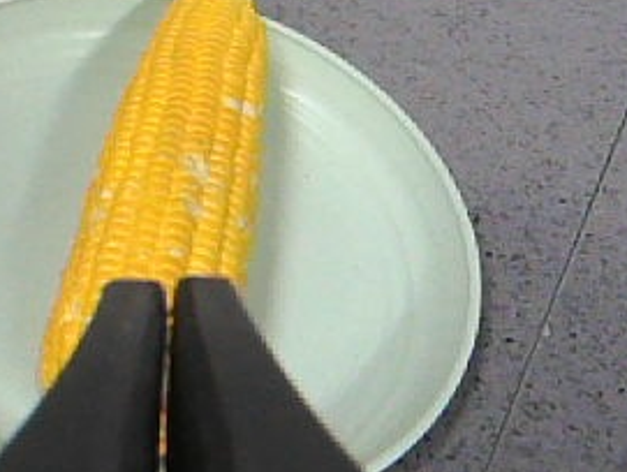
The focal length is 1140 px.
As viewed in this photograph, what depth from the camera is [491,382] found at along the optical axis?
364mm

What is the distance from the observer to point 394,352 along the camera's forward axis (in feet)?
1.132

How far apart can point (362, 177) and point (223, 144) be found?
0.075m

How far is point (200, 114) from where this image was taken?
12.71 inches

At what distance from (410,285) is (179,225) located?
94mm

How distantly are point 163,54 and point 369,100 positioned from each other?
8.3 cm

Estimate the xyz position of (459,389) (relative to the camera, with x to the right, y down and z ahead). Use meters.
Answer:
(0.042, 0.045, 0.358)

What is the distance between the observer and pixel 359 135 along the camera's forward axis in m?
0.390

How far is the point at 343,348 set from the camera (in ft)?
1.136

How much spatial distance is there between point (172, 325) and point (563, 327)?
28.7 cm

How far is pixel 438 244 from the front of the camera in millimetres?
366

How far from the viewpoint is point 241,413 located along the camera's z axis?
3.51 inches

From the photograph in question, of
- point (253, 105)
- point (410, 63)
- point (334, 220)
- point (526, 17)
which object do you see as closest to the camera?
point (253, 105)

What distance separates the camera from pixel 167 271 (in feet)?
0.944

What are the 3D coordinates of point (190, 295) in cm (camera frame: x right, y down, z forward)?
(-1.2, 0.6, 11.6)

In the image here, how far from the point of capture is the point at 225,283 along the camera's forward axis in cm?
12.1

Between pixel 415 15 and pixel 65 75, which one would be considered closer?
pixel 65 75

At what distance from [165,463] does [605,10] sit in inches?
17.39

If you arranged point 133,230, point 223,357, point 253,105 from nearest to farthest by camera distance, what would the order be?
1. point 223,357
2. point 133,230
3. point 253,105

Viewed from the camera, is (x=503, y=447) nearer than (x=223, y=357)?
No

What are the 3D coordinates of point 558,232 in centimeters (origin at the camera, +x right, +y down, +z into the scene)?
(8.3, -0.2, 41.4)

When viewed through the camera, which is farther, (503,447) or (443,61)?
(443,61)

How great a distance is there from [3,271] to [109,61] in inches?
3.67
